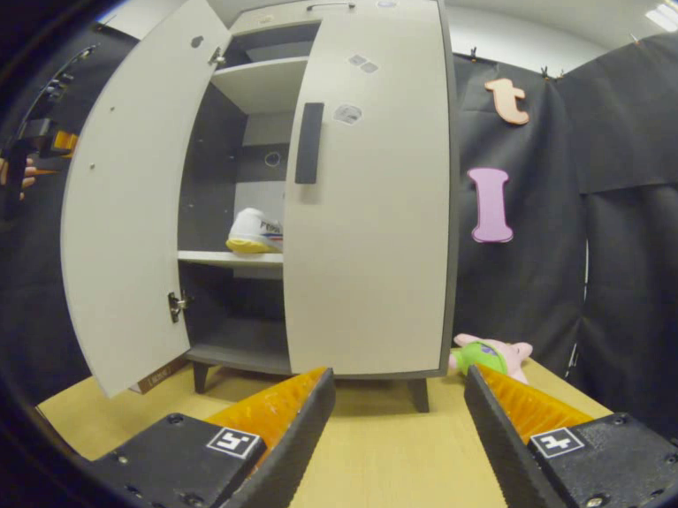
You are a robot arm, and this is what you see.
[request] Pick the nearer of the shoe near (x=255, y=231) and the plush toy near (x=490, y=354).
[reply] the shoe
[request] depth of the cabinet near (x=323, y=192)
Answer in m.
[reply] 0.361 meters
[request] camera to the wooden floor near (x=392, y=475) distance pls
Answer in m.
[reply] 0.260 meters
